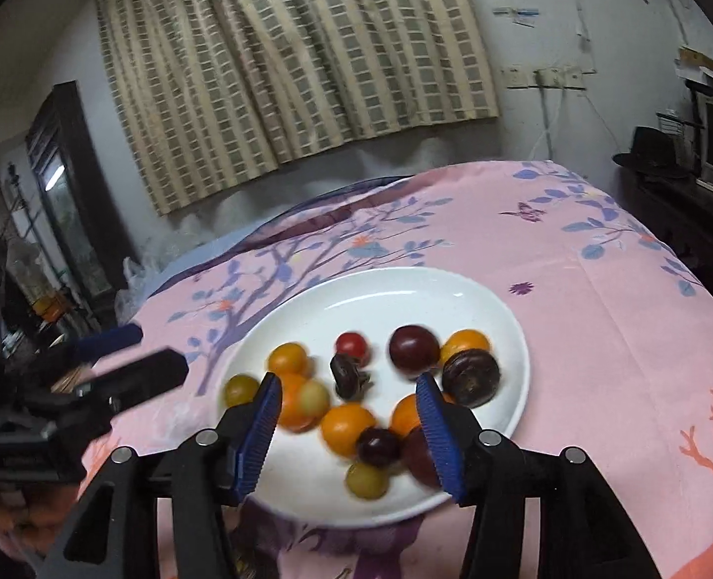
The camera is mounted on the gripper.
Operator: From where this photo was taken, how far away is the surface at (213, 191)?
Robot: Estimated at 1130mm.
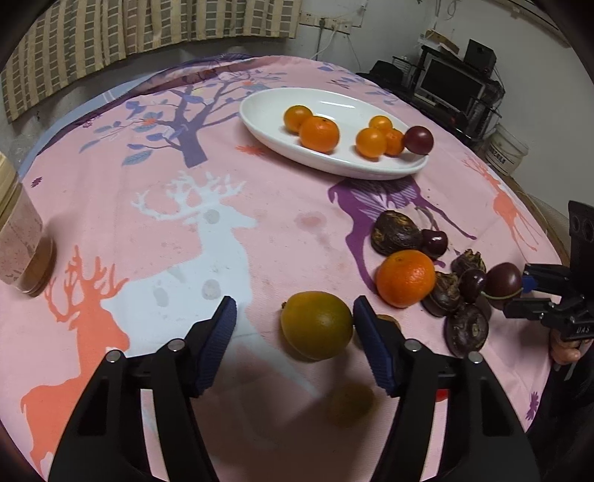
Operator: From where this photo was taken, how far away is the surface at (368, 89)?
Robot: Estimated at 492mm.
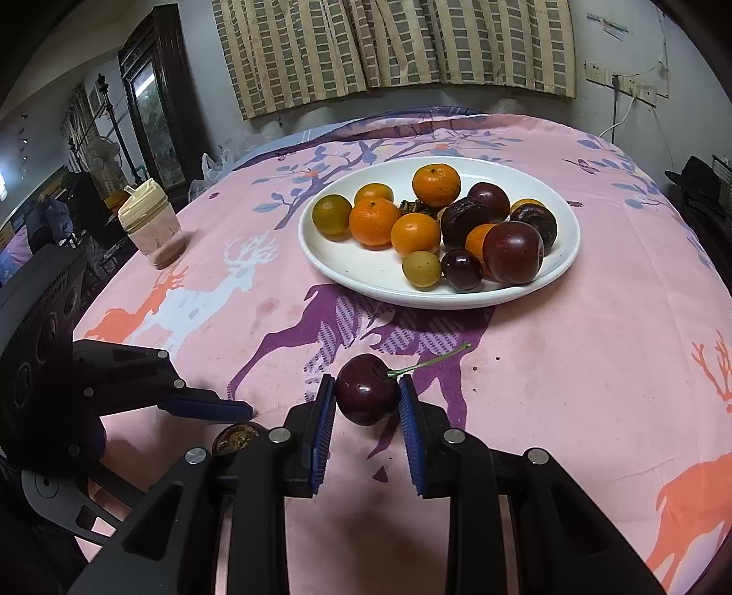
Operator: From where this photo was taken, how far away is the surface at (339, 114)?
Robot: Estimated at 1011mm.
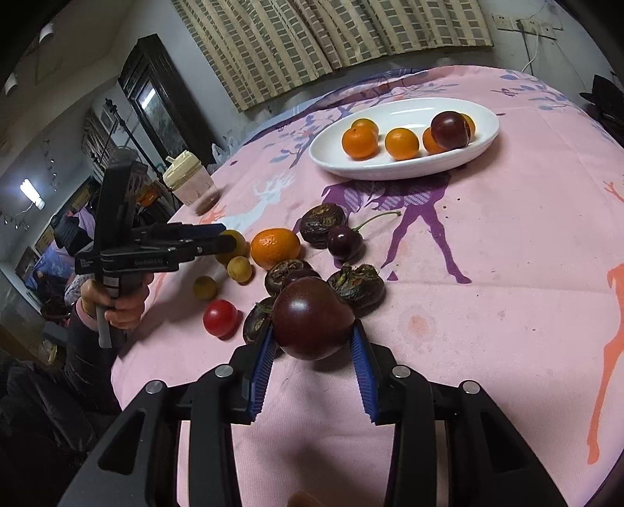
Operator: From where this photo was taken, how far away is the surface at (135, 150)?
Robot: Estimated at 1603mm.
